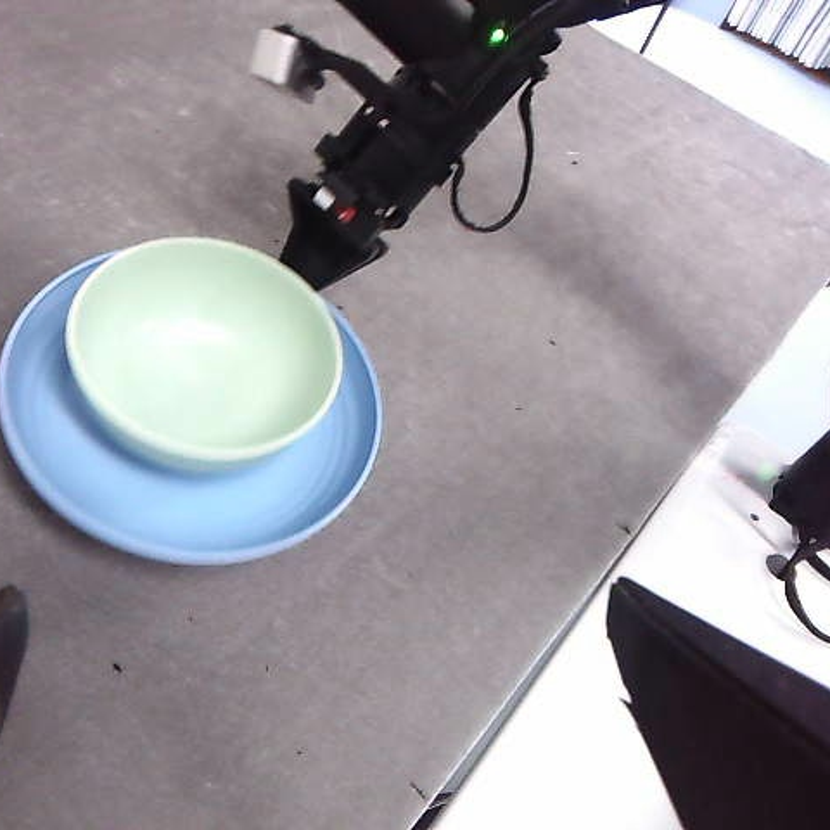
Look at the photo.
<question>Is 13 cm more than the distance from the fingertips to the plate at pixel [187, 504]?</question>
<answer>no</answer>
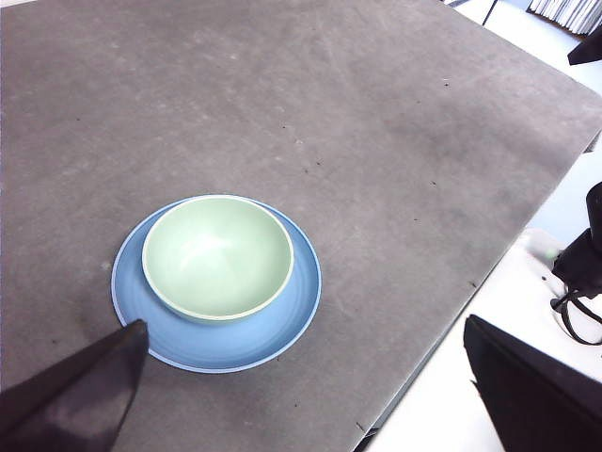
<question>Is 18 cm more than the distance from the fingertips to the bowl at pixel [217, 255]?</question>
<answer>no</answer>
